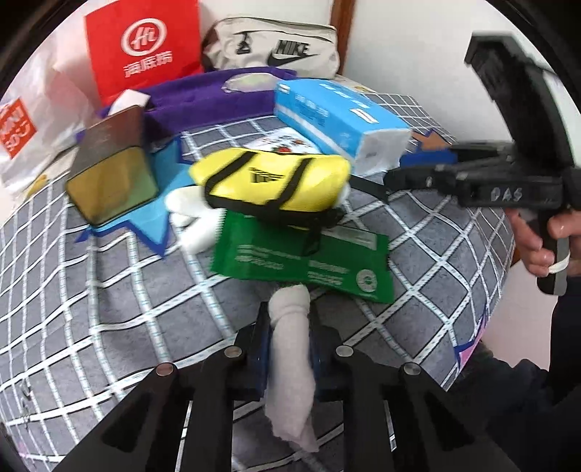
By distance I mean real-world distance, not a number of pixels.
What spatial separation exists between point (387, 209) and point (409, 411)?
17.6 centimetres

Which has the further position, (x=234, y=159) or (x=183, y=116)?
(x=183, y=116)

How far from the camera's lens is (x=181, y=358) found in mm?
108

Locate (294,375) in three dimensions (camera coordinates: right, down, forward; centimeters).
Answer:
(0.3, 4.6, 7.4)

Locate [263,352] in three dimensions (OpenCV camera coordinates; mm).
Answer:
(-9, 38, 78)

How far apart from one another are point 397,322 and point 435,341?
33 millimetres

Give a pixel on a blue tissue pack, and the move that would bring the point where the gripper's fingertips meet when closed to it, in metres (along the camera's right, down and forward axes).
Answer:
(338,116), offset (0.048, -0.161, 0.046)

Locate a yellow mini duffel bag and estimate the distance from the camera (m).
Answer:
(272,185), 0.140 m

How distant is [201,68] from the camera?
326 millimetres

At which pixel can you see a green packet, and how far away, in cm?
(309, 258), 13.9 cm

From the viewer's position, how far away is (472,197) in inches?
3.52

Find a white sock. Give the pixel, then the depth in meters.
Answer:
(291, 367), 0.077 meters

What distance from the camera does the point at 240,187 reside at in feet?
0.443

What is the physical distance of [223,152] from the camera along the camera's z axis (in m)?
0.157

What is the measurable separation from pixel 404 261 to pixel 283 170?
0.118 m

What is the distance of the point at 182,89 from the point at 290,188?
0.394 m

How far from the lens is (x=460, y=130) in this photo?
394 millimetres

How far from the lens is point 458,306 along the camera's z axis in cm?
13.2

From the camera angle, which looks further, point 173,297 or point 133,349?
point 173,297

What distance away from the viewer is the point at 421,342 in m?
0.121

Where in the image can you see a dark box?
(113, 171)

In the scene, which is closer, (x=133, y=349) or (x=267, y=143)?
(x=133, y=349)
